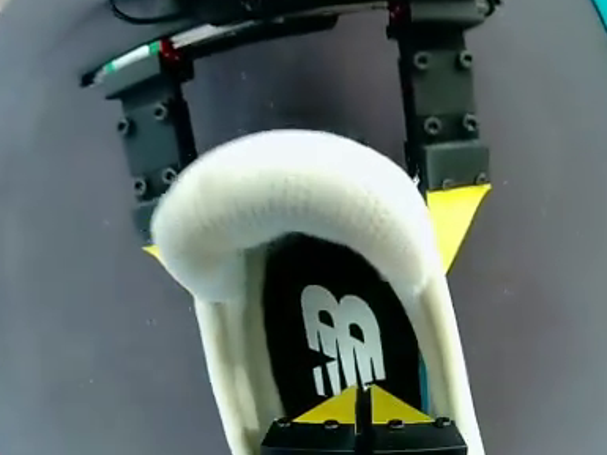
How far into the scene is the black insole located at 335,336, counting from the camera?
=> Approximately 110 mm
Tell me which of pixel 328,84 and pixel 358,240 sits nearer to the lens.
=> Pixel 358,240
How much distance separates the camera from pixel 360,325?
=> Approximately 107 mm
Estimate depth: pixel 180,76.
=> Approximately 100 mm
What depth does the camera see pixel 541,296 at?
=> Approximately 144 mm
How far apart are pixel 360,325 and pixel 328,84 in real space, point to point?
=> Approximately 122 mm
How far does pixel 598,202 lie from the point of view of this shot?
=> Approximately 144 mm
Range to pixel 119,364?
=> Approximately 162 mm
